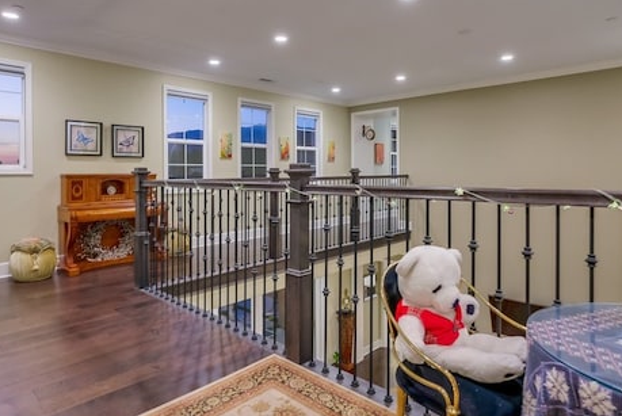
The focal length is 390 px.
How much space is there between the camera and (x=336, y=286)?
7448 mm

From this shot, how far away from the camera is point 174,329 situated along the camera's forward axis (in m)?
2.90

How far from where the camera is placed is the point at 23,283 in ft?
13.4

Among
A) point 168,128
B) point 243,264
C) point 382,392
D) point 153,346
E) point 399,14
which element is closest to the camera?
point 382,392

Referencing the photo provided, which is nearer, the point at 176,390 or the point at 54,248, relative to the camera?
the point at 176,390

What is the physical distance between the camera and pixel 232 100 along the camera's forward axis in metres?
6.20

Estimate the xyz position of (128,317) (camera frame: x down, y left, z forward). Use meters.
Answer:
(0.86, 1.45, 3.14)

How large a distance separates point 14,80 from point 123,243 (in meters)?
2.24

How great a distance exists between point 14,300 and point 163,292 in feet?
4.30

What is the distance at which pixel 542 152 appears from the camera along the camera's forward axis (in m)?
5.94

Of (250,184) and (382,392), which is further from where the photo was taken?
(250,184)

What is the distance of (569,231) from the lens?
5721 mm

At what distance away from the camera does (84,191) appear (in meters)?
4.57

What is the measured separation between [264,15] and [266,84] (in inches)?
111

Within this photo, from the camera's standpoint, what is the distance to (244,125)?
650cm

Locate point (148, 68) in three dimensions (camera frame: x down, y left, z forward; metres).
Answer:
(-1.94, 2.25, 5.20)

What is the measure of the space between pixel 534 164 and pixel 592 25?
253 cm

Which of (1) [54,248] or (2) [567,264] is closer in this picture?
(1) [54,248]

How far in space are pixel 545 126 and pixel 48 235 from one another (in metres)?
7.00

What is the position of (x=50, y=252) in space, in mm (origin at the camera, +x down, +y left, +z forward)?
(471, 2831, 4264)

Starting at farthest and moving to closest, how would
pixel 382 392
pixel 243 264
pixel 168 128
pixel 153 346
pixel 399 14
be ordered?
pixel 168 128 > pixel 243 264 > pixel 399 14 > pixel 153 346 > pixel 382 392

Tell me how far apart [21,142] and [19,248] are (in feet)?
3.96

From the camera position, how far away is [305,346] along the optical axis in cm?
238
